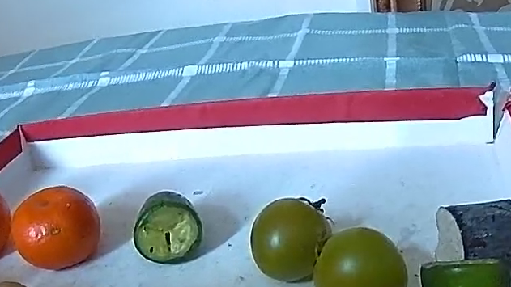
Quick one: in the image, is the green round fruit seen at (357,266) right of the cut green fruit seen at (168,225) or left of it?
right
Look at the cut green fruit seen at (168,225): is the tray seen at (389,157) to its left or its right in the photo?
right
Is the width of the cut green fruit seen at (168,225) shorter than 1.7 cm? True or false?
false
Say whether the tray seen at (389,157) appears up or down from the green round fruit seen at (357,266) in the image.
up
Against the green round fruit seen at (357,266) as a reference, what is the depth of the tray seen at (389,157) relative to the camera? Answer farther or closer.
farther
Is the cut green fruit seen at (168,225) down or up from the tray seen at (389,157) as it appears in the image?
down
